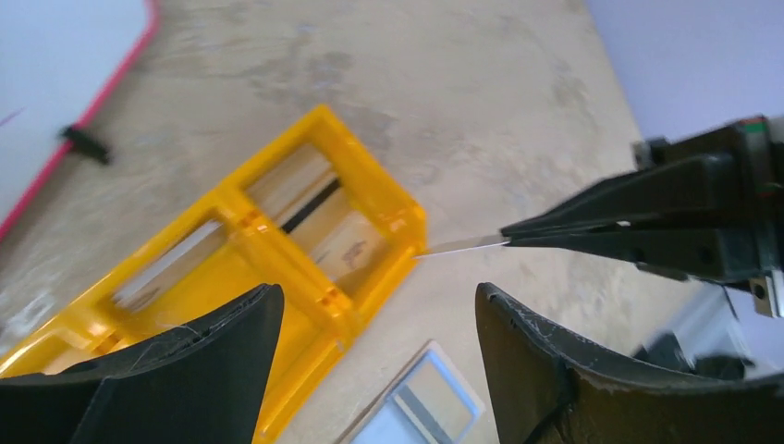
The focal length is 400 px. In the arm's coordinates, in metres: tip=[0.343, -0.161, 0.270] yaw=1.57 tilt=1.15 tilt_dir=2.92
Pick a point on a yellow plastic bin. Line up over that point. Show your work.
Yellow plastic bin: at (306, 224)
Spot straight below the gripper: (269, 318)
Offset right in the image ~ 0.024 m
Offset up in the image ~ 0.088 m
Image right, in the arm's axes = (cos(yaw), sin(yaw)) = (cos(1.57), sin(1.57)) = (0.001, 1.000)
Image up, in the arm's axes = (-sin(yaw), cos(yaw)) = (-1.000, 0.001)
Move = offset right * image right + offset up * image up = 0.024 * (0.001, 1.000) + 0.088 * (-1.000, 0.001) = (-0.088, 0.024) m
New position = tip + move = (0.343, -0.161) + (-0.088, 0.024) = (0.255, -0.137) m
Length of the move = sqrt((-0.088)**2 + 0.024**2) = 0.091 m
Lined up already (within 0.02 m)? 0.091 >= 0.02, so no
